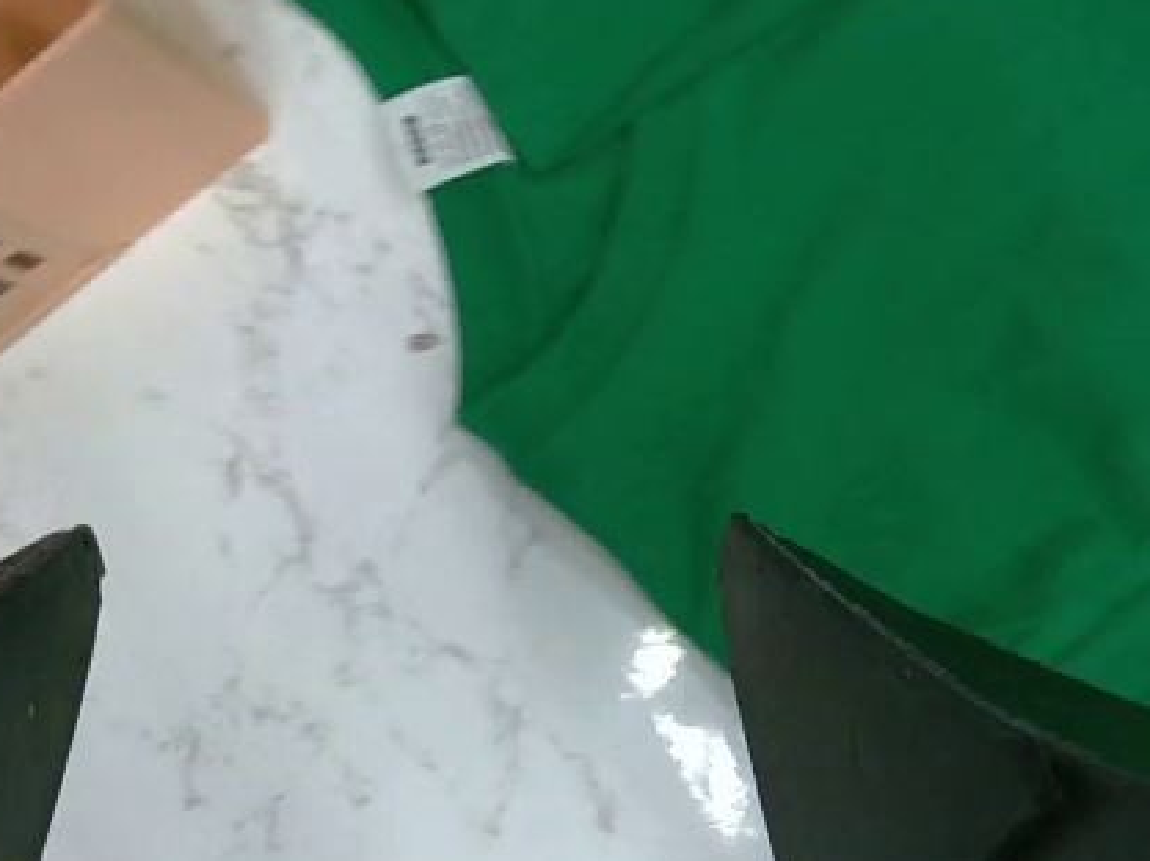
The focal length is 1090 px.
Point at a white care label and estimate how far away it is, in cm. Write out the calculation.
Pixel: (445, 131)
Endpoints: (400, 150), (489, 112)
Size in pixels = √((489 - 400)² + (150 - 112)²) = 97 px
Actual size ≈ 2.8 cm
Distance = focal length · actual size / size in pixels = 1090 · 2.8 / 97 = 31.5 cm
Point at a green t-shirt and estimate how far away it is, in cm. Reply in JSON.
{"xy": [875, 249], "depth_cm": 27.2}
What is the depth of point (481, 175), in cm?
31.1
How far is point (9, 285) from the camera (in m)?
0.339
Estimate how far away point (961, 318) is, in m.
0.264
